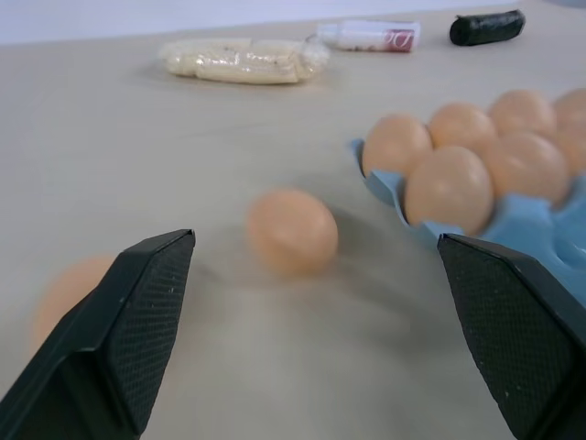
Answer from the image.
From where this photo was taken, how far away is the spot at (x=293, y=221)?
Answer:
About 0.159 meters
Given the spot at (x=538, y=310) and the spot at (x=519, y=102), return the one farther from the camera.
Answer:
The spot at (x=519, y=102)
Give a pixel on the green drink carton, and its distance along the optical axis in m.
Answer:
Can't see any green drink carton
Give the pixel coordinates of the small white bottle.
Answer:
(x=370, y=36)
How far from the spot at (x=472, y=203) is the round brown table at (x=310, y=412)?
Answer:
Round brown table not found
